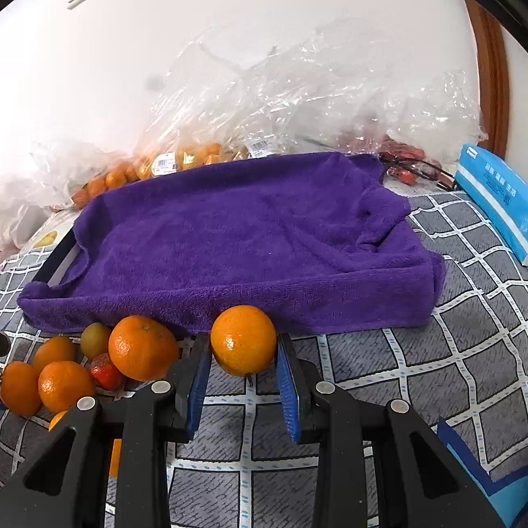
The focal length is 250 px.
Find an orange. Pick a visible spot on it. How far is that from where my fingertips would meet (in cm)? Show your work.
Where the fingertips would meet: pixel (245, 346), depth ≈ 12.9 cm
Orange: pixel (243, 339), depth ≈ 10.4 cm
Forward = object depth - fingertip depth = 10.4 - 12.9 = -2.5 cm
Right of the fingertips ≈ -0.1 cm
Down from the fingertips ≈ -1.0 cm
Total distance = sqrt(forward^2 + right^2 + down^2) = sqrt((-2.5)^2 + (-0.1)^2 + (-1.0)^2) = 2.7 cm
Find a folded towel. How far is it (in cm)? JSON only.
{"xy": [251, 240], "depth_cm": 20.8}
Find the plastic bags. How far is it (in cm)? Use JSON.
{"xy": [279, 102], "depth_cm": 27.0}
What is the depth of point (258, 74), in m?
0.289
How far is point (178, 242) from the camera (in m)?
0.229
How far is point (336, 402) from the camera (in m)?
0.067
